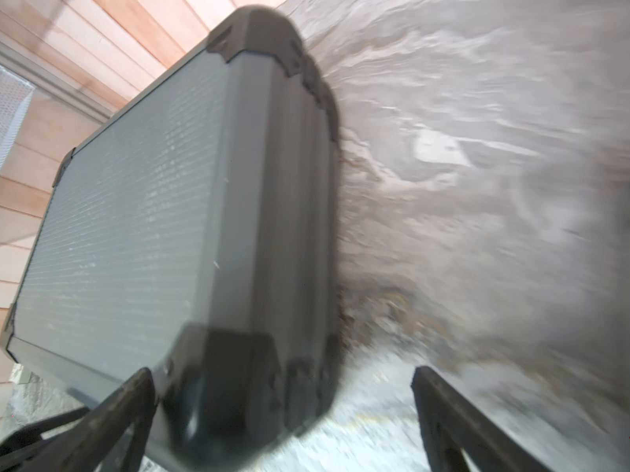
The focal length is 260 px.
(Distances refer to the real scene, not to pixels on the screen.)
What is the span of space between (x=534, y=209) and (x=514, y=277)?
33mm

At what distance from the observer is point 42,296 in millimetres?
208

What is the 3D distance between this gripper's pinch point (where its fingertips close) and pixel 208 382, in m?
0.028

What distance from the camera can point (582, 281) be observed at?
12.8 cm

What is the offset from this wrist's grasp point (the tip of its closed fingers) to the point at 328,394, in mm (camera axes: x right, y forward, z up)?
(17, 60, -36)

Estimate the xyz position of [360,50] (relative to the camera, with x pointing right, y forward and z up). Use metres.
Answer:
(0.037, 0.230, 0.149)

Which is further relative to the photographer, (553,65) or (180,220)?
(553,65)

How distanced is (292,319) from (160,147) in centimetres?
12.6

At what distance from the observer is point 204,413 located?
8.5cm

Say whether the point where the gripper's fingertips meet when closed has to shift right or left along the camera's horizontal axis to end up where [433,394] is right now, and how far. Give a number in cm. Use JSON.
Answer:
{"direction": "right", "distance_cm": 4.7}

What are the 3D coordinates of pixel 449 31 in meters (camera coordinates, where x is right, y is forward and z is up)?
(0.092, 0.193, 0.133)

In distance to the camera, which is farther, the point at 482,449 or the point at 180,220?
the point at 180,220

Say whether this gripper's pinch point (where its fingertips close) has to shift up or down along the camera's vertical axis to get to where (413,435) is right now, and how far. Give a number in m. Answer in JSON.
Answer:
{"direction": "down", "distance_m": 0.045}

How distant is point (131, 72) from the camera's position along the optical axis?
48.9 cm

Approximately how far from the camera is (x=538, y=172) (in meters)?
0.146

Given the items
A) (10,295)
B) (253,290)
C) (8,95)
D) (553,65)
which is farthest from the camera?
(10,295)

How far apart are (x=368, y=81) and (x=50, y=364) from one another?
0.302 meters

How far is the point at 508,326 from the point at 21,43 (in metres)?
0.824

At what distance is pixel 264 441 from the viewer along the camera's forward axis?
9.7 centimetres

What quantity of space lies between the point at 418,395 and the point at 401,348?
0.059m

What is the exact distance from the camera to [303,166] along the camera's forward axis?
14.2cm

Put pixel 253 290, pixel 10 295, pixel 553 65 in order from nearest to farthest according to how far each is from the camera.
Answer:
1. pixel 253 290
2. pixel 553 65
3. pixel 10 295

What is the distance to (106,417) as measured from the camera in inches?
2.60

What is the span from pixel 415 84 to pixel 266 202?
15.0cm

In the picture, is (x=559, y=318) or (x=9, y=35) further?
(x=9, y=35)

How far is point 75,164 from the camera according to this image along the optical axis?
0.879ft

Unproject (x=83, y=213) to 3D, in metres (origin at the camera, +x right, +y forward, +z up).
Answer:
(-0.200, 0.207, 0.018)
